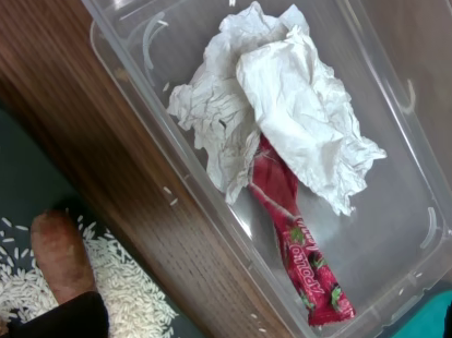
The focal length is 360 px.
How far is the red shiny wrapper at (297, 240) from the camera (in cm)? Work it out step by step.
Actual span ≈ 12.3 cm
Opposite edges: (258, 150), (333, 321)
Span in pixels = √((333 - 258)² + (321 - 150)²) = 187 px
Distance = focal length · actual span / span in pixels = 360 · 12.3 / 187 = 23.7 cm
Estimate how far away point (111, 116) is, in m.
0.23
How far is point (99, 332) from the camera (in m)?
0.09
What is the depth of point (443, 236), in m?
0.34
